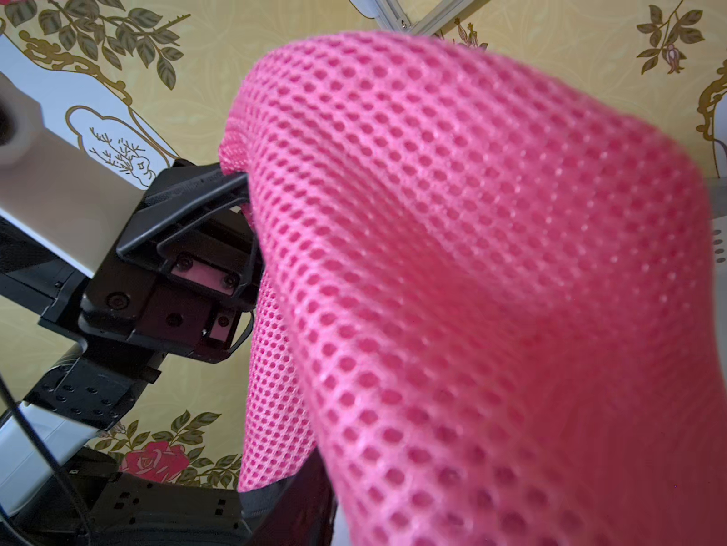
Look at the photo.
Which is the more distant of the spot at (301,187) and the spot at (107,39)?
spot at (107,39)
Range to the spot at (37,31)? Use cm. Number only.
51.3
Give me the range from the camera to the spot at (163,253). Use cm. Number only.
15.6
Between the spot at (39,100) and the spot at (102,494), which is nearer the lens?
spot at (102,494)
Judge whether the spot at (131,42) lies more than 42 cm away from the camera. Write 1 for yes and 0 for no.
1
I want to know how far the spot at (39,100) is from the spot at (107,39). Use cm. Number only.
13.2
